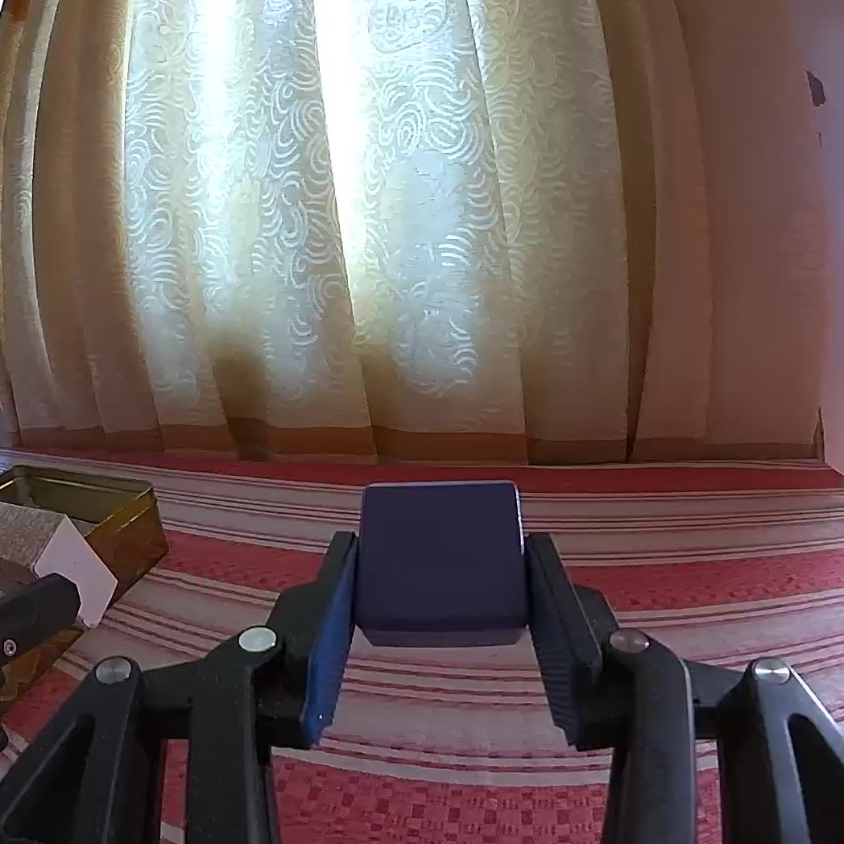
How wide does the small purple box measure? Report lengths in cm. Number only.
Answer:
3.8
Camera distance of the small purple box? Report lengths in cm. Number only.
Answer:
10.9
